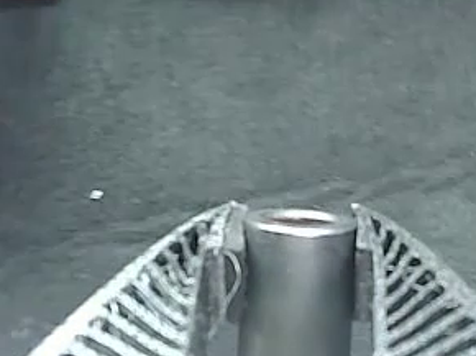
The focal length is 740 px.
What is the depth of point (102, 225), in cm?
26.2
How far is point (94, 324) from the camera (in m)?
0.099
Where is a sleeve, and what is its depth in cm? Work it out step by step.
Location: (292, 353)
Opposite edges: (240, 326), (349, 335)
Size in the image = √((349 - 240)² + (335 - 326)²) = 109 px
Physical size ≈ 1.8 cm
Depth = focal length × physical size / size in the image = 740 × 1.8 / 109 = 12.2 cm
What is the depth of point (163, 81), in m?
0.279
